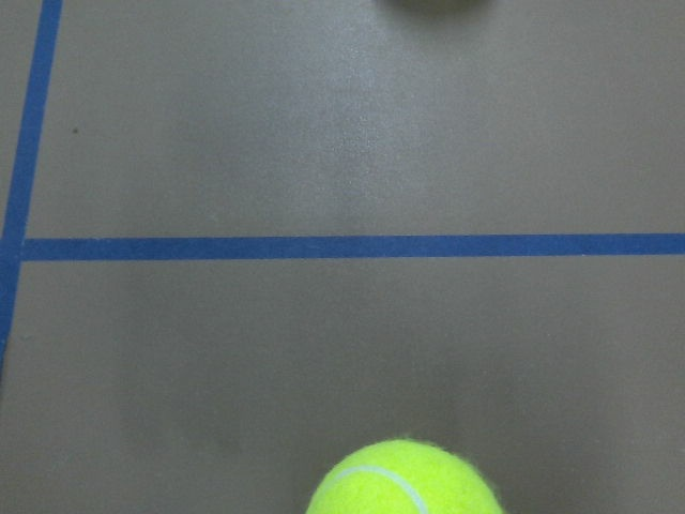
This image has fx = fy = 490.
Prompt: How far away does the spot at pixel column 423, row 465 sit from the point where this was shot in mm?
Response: Roughly 153 mm.

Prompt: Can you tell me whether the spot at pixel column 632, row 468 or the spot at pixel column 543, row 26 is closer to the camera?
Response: The spot at pixel column 632, row 468 is nearer the lens.

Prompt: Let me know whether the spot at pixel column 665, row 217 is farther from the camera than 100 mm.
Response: Yes.

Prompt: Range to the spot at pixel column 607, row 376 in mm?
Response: Somewhere near 213 mm.

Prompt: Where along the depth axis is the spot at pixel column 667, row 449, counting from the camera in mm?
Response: Close to 207 mm.

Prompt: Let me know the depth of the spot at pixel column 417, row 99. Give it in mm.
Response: Close to 240 mm.

